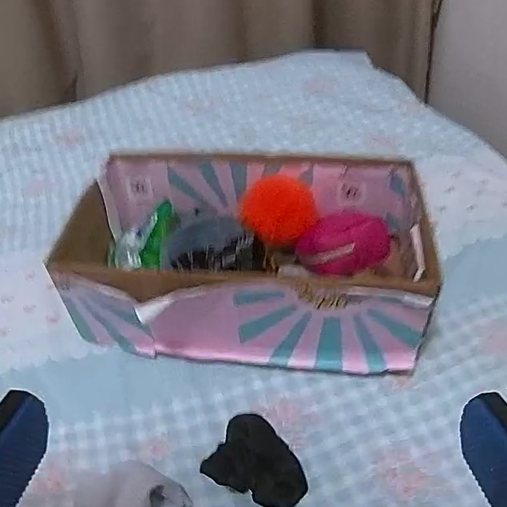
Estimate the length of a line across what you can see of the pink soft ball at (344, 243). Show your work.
Actual span ≈ 8.3 cm
Endpoints: (295, 243), (391, 243)
Apparent span = 391 - 295 = 96 px
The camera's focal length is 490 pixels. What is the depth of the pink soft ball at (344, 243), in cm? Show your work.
Depth = focal length × actual span / apparent span = 490 × 8.3 / 96 = 42.4 cm
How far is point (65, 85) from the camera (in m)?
0.907
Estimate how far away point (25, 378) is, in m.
0.419
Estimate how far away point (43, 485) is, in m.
0.338
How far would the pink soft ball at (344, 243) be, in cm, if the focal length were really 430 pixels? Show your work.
Depth = focal length × actual span / apparent span = 430 × 8.3 / 96 = 37.2 cm
